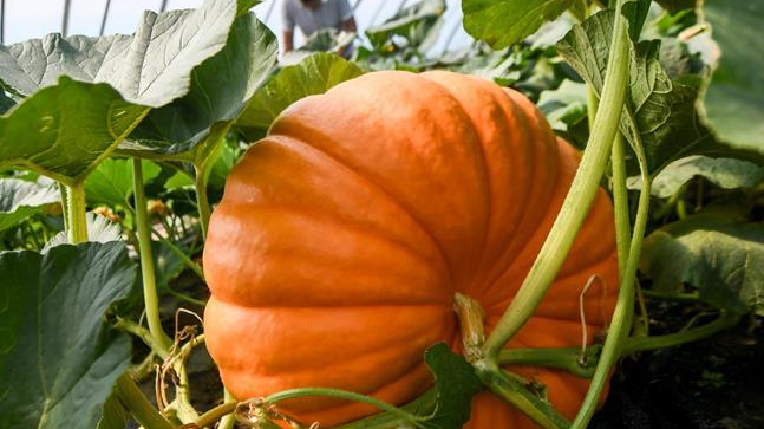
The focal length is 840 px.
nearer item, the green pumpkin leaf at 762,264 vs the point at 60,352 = point at 60,352
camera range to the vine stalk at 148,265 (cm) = 132
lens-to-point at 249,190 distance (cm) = 102
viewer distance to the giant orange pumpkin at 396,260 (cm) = 98
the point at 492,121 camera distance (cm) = 105
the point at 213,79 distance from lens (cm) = 107
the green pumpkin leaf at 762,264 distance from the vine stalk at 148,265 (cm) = 91
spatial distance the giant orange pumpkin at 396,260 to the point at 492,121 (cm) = 22
